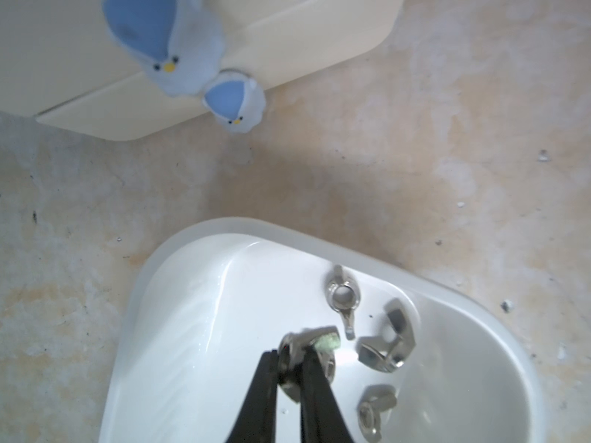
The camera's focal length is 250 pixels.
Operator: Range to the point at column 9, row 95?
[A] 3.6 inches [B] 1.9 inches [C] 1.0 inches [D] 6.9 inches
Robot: [A]
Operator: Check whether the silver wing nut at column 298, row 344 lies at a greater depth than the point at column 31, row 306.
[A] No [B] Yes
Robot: [A]
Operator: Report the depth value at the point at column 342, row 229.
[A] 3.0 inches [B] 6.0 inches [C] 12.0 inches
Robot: [B]
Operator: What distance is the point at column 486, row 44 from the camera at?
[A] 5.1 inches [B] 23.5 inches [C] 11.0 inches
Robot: [A]
